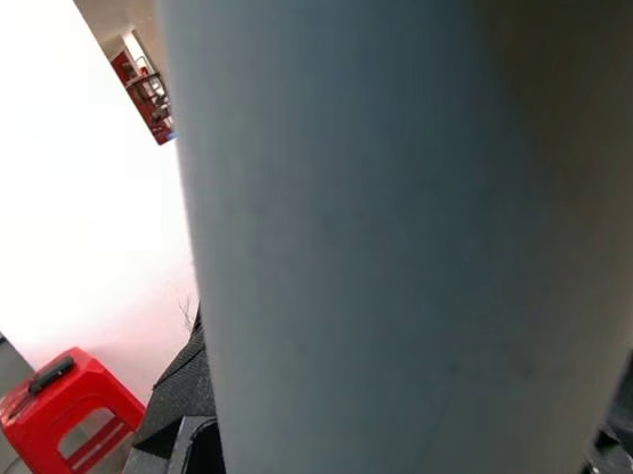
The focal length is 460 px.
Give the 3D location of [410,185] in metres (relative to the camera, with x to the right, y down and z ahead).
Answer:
(0.009, -0.005, 0.044)

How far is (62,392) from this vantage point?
104.2 cm

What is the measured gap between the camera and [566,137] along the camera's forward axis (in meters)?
0.042

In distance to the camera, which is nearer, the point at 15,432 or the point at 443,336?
the point at 443,336

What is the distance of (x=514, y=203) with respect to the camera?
0.044m

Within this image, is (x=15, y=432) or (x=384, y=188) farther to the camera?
(x=15, y=432)

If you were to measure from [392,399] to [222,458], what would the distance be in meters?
0.030

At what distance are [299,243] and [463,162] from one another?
0.018 meters

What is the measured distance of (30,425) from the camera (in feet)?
3.318

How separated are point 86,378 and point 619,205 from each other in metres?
1.232

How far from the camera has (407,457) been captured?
0.058m

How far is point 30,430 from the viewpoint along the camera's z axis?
3.322 ft

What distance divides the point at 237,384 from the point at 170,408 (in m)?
0.015

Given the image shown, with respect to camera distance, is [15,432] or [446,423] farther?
[15,432]

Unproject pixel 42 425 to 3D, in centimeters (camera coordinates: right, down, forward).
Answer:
(-62.0, 42.7, 102.7)

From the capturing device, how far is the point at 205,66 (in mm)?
46

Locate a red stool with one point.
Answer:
[57, 416]

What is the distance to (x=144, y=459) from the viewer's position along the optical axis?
63mm
